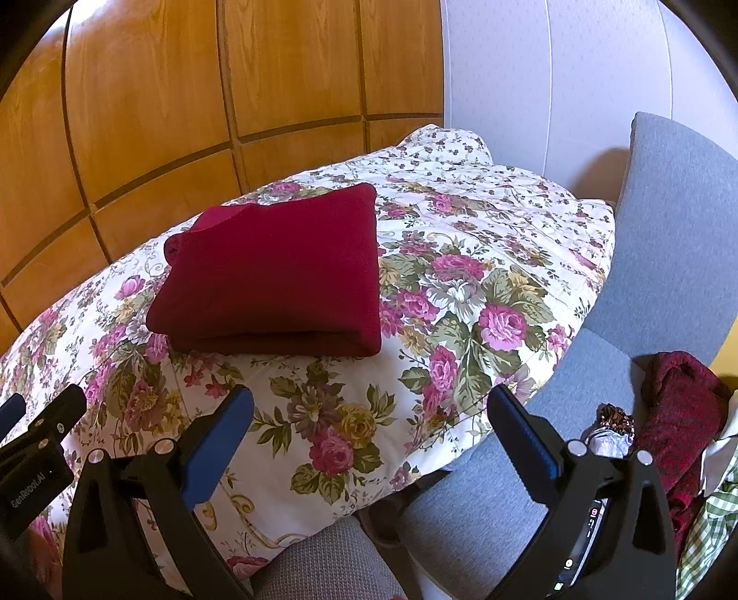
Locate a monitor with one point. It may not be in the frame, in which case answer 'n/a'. n/a
Find a folded red garment. Give the pixel, then the depth in centimetres. It may not be in the frame, in which case answer 'n/a'. <277, 273>, 22.0 centimetres
